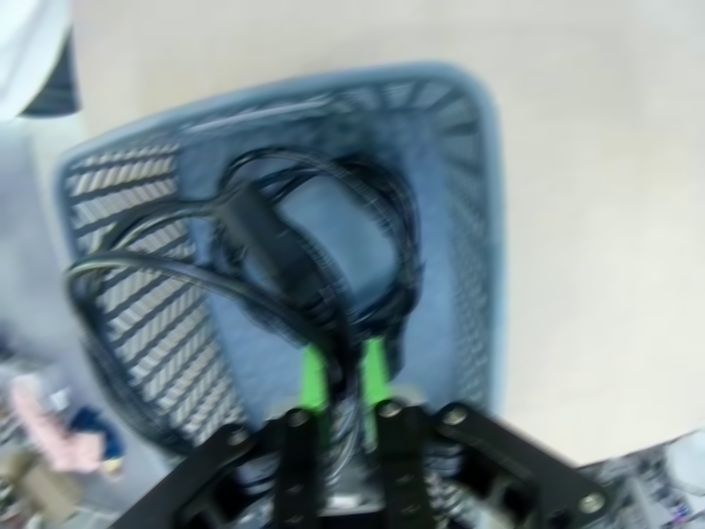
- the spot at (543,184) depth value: 0.260 m.
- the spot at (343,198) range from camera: 0.280 m.
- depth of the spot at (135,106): 0.273 m.
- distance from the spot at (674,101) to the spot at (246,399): 0.457 m.
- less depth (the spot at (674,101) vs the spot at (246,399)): The spot at (674,101).
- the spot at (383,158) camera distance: 0.265 m.
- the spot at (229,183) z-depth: 0.286 m.
